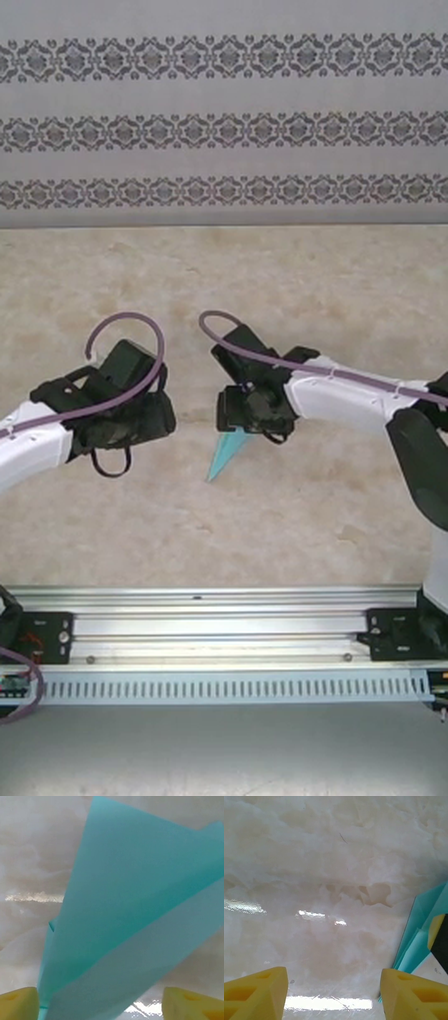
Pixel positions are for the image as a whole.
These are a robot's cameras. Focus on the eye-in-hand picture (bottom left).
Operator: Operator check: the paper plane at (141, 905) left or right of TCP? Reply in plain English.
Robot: I'm going with right.
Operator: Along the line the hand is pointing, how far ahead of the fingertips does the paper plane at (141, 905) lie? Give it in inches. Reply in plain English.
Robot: Something like 1.1 inches.
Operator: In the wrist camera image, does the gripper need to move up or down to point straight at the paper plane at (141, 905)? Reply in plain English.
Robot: Head up to aim at the paper plane at (141, 905).
